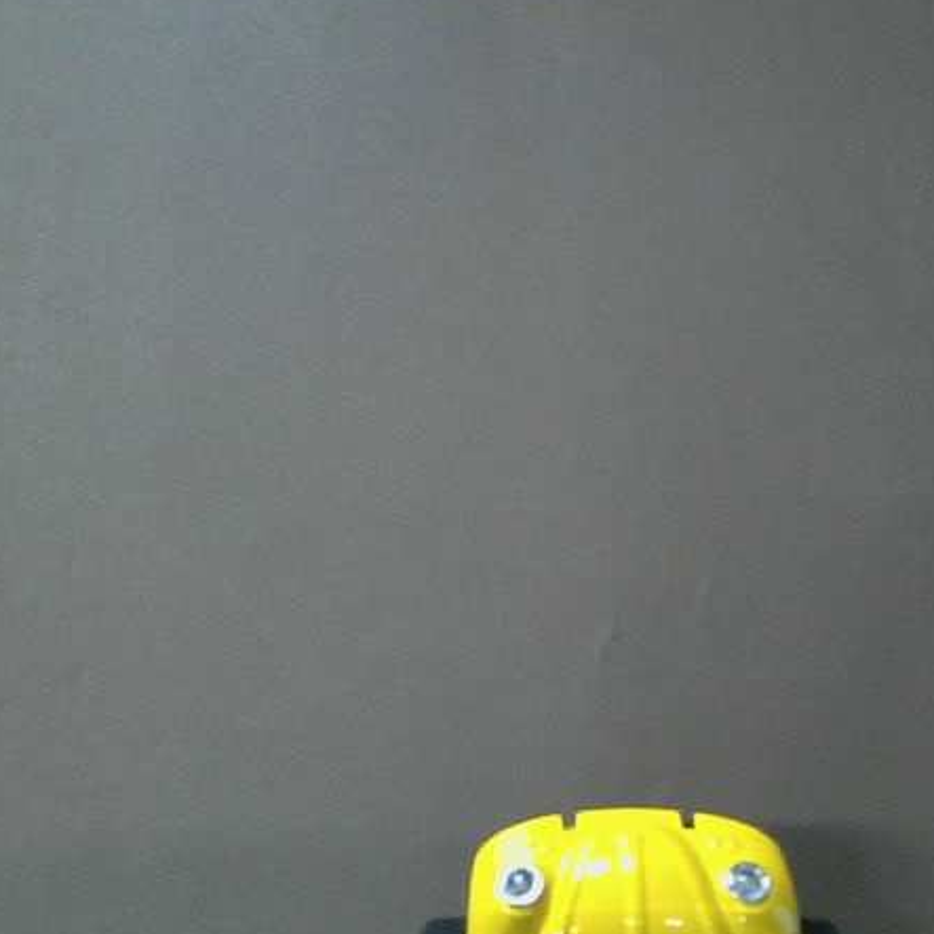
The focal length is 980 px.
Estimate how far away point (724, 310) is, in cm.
19.3
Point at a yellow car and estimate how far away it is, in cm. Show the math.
Location: (606, 876)
Opposite edges: (473, 878), (789, 878)
Span in the image = 789 - 473 = 316 px
Physical span ≈ 4.4 cm
Depth = focal length × physical span / span in the image = 980 × 4.4 / 316 = 13.6 cm
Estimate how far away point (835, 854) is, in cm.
18.3
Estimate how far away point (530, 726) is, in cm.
18.6
